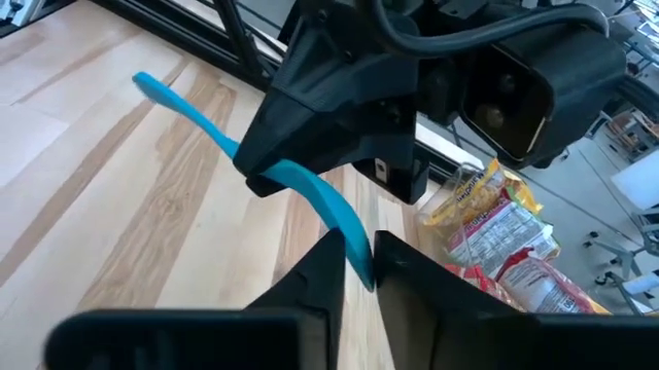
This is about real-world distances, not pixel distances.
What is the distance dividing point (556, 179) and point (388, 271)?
4814 mm

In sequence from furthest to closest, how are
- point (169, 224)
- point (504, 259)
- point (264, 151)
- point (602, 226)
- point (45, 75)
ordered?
point (602, 226) → point (504, 259) → point (45, 75) → point (169, 224) → point (264, 151)

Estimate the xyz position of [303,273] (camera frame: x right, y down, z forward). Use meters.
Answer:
(-0.006, 0.019, 0.073)

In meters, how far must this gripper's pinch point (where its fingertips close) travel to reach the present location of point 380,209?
0.376

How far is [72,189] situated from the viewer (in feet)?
0.902

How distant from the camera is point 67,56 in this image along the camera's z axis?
0.356 m

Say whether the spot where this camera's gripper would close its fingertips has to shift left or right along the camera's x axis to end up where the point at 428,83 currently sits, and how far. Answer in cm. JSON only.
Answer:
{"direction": "right", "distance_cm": 3.6}

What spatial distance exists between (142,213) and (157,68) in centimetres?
21.7

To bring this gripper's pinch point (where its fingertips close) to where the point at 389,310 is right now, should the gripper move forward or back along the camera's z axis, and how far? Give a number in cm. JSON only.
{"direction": "back", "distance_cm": 2.5}

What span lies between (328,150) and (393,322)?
0.084m

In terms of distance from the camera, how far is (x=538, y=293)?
34.2 cm

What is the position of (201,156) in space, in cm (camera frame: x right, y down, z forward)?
(-14.2, -3.4, 36.7)

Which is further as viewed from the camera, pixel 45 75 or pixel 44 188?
pixel 45 75

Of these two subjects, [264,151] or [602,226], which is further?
[602,226]

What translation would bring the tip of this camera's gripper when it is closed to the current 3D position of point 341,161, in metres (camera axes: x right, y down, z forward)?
(-0.005, -0.030, 0.045)

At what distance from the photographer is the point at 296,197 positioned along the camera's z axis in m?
0.406

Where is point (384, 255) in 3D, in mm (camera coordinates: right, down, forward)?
(14, 18, 87)

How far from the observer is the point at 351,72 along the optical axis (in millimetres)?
127

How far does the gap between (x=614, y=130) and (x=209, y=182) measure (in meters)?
6.145

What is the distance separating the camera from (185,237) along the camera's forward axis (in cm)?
30.1

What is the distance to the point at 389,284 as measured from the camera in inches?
3.27

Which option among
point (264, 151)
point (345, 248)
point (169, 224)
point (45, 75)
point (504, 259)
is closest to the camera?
point (345, 248)

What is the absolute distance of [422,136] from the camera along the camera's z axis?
697mm

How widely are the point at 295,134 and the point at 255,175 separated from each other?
2.2cm

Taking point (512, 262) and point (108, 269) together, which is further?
point (512, 262)

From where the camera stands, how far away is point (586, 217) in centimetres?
386.3

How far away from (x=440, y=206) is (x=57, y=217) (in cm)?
44.1
